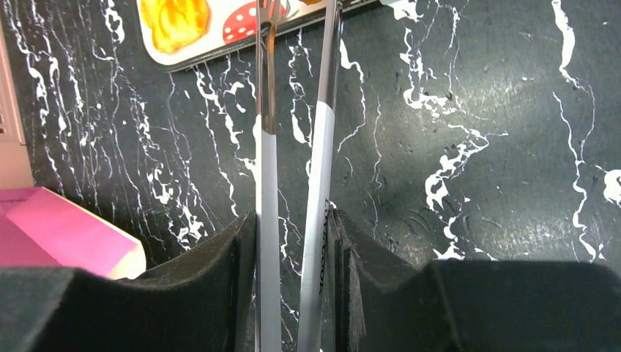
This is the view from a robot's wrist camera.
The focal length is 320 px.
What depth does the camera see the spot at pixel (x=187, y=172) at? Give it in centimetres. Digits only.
33.9
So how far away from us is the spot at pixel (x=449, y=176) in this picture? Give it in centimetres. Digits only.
23.7
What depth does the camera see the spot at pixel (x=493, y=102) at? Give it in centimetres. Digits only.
22.0
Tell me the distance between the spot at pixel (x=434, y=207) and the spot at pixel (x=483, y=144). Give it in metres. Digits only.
0.057
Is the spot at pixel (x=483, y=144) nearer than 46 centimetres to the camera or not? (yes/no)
yes
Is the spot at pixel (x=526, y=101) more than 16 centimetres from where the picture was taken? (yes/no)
yes
